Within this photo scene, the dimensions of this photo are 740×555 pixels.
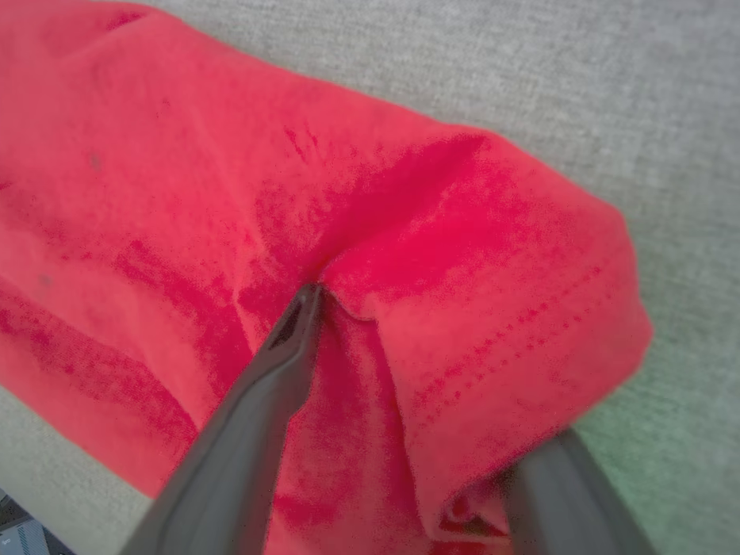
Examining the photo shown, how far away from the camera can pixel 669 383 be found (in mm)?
84

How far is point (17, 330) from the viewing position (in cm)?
15.1

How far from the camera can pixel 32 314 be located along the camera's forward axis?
0.500ft

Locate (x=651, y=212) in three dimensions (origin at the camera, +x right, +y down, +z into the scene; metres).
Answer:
(0.063, -0.015, 0.083)

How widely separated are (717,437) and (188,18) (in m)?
0.18

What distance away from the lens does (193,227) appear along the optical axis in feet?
0.40

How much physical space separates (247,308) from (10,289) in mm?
121

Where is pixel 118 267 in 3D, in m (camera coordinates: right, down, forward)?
(-0.083, -0.003, 0.129)

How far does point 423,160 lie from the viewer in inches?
3.62

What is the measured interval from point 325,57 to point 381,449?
0.11 m

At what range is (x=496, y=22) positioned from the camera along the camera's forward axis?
0.09 metres

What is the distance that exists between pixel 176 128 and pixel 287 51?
4.1cm

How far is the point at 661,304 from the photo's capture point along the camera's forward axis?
83mm

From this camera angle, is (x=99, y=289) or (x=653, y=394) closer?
(x=653, y=394)

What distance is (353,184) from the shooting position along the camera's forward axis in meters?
0.10

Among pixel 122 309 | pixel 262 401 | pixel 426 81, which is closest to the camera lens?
pixel 262 401

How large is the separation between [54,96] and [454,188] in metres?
0.14

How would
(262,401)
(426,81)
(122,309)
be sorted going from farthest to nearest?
(122,309), (426,81), (262,401)

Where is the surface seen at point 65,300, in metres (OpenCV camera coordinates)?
(-0.108, 0.008, 0.138)

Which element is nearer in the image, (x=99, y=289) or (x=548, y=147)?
(x=548, y=147)

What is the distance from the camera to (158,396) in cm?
13.3

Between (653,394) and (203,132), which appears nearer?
(653,394)

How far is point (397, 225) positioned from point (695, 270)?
68 mm
